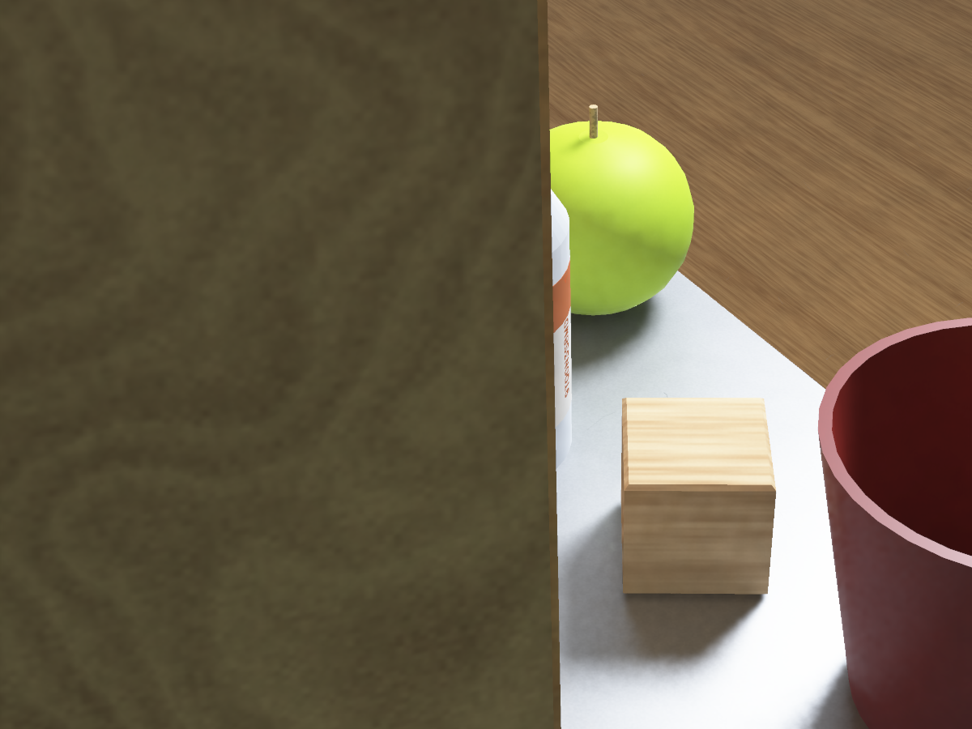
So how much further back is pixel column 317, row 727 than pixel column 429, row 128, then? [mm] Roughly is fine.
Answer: 61 millimeters
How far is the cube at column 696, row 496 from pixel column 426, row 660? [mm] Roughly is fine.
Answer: 136 millimeters
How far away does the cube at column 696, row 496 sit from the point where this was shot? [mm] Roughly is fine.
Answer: 410 millimeters
